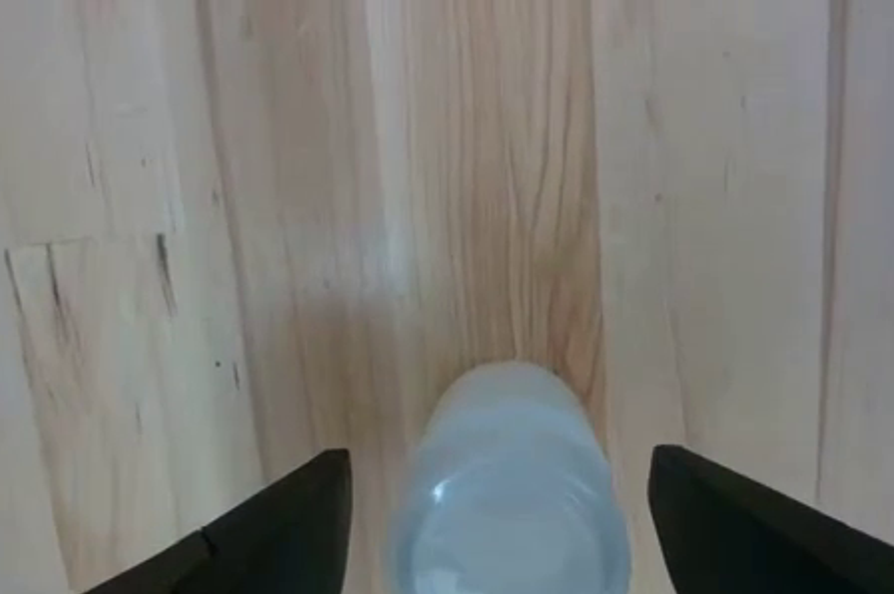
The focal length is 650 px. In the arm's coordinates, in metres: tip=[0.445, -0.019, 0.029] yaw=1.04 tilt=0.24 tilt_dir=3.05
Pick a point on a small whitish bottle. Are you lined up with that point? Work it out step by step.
Small whitish bottle: at (511, 543)
Where the gripper would land: (500, 477)
Error right in the picture ≈ 0.003 m
Error up in the picture ≈ 0.002 m
Picture right, in the arm's axes = (cos(yaw), sin(yaw)) = (cos(1.04), sin(1.04)) = (0.506, 0.862)
Picture up, in the arm's axes = (-sin(yaw), cos(yaw)) = (-0.862, 0.506)
Move = error right × picture right + error up × picture up = 0.003 × (0.506, 0.862) + 0.002 × (-0.862, 0.506) = (0.000, 0.004) m
New position = tip + move = (0.445, -0.019) + (0.000, 0.004) = (0.445, -0.015) m
Distance to move = √(0.000² + 0.004²) = 0.004 m
Lined up (within 0.02 m)? 0.004 < 0.02, so yes
